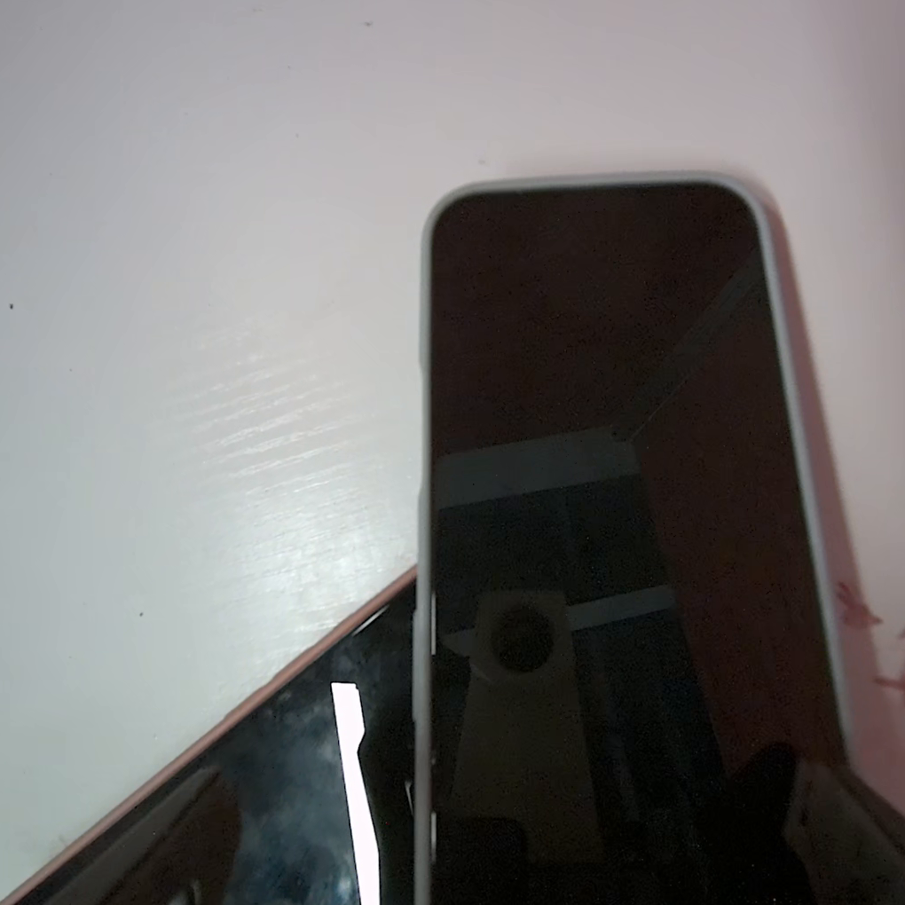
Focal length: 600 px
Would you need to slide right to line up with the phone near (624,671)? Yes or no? yes
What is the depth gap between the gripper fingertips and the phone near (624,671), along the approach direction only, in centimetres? 2.6 centimetres
